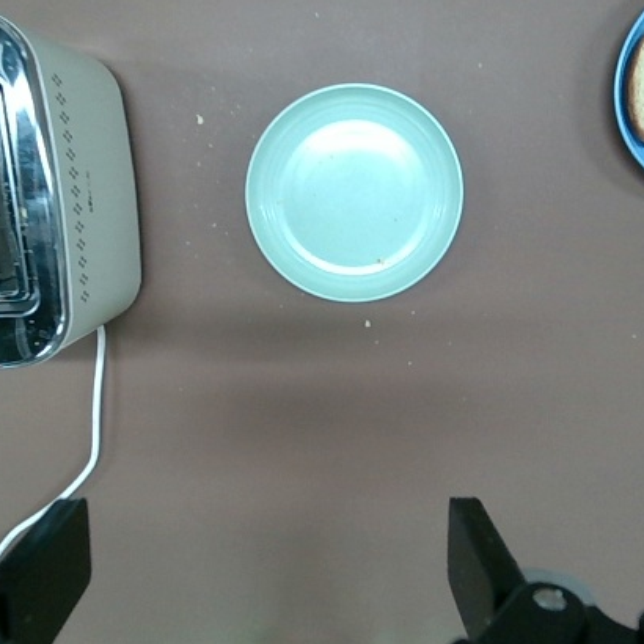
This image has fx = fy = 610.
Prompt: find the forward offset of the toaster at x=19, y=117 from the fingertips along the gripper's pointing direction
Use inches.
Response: 10.1 inches

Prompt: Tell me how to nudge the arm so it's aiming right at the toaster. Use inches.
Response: Left 7.3 inches, up 5.9 inches

